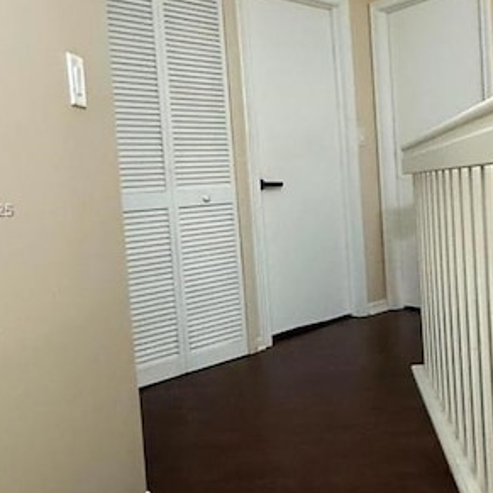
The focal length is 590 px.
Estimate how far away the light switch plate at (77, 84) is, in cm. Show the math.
Edge pixels: (73, 53), (79, 109)
True size ~ 12.4 cm
Size in the image = sqrt((79 - 73)**2 + (109 - 53)**2) = 56 px
Depth = focal length * true size / size in the image = 590 * 12.4 / 56 = 130.6 cm
